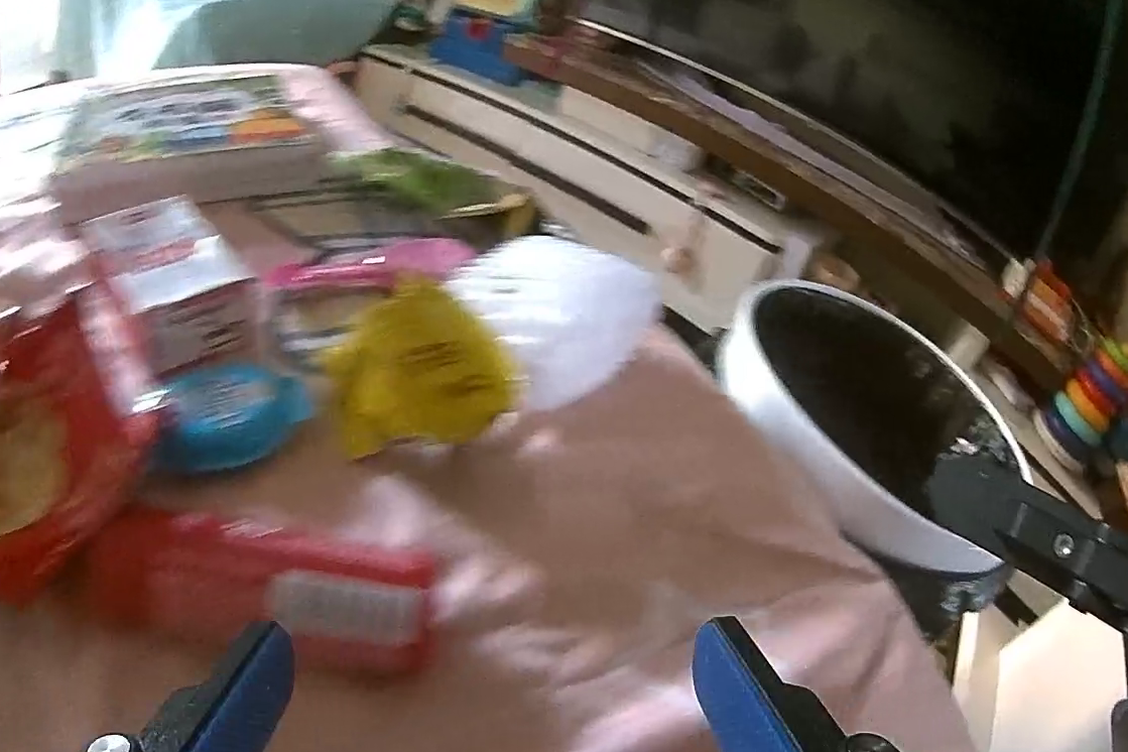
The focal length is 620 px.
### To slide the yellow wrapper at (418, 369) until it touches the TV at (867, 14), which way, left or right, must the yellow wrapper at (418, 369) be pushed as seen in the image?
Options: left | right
right

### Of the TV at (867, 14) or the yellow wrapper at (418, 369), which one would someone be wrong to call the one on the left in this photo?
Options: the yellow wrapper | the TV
the TV

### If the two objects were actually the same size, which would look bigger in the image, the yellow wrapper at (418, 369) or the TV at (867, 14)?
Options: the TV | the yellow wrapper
the yellow wrapper

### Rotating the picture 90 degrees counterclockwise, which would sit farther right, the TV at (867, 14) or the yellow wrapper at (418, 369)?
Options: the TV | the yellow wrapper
the yellow wrapper

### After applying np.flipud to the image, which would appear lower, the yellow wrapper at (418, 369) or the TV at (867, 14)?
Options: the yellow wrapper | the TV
the TV

